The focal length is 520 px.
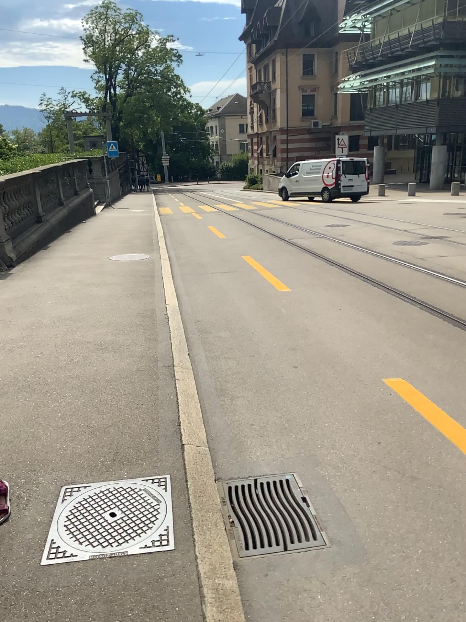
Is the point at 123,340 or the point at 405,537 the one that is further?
the point at 123,340

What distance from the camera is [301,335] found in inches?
182

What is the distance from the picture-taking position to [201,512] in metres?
2.27

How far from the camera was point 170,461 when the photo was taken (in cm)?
262

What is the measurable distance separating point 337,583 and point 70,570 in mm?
1002

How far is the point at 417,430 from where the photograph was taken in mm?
3041

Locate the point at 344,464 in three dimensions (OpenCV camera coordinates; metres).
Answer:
(0.59, 0.84, 2.72)

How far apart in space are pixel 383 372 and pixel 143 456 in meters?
2.00

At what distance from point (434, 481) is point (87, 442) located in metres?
1.82

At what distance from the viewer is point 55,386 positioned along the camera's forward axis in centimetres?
358

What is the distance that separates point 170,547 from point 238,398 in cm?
151

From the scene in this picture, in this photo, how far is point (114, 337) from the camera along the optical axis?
4613 mm

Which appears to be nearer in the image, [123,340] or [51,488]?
[51,488]

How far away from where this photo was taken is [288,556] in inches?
82.4

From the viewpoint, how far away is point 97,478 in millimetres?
2479

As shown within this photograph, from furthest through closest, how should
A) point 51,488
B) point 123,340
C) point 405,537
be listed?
1. point 123,340
2. point 51,488
3. point 405,537

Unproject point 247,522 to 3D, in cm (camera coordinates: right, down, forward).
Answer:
(7, 98, 231)

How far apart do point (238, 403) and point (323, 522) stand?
1236mm

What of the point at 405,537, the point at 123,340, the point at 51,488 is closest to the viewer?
the point at 405,537

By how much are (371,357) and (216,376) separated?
126 cm

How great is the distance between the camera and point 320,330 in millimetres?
4691

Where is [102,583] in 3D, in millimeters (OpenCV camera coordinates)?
(-470, 1008, 1868)
